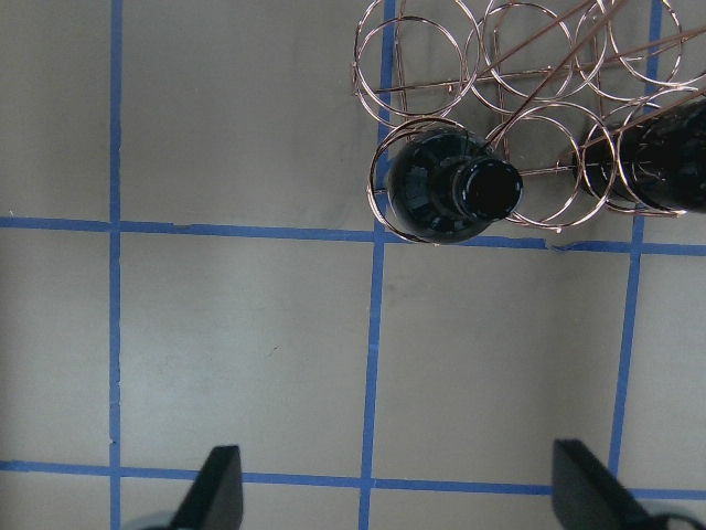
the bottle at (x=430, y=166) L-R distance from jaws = right: 3 cm
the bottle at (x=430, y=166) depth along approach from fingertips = 14 cm
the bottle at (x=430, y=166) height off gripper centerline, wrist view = up: 10 cm
